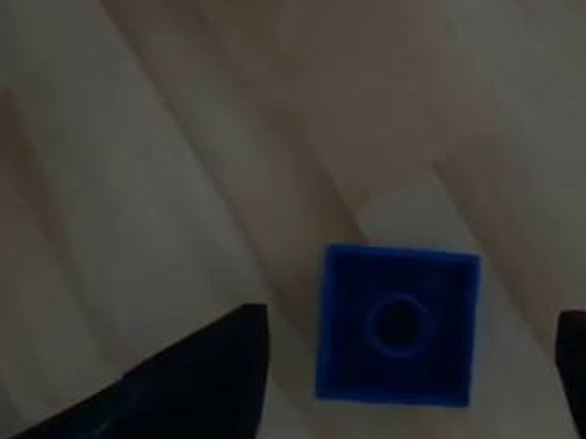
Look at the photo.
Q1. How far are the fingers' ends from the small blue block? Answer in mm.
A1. 13 mm

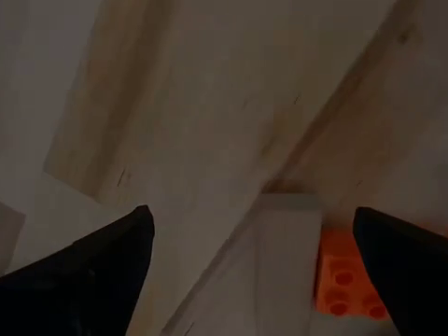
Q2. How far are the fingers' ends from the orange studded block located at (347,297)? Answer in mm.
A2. 56 mm

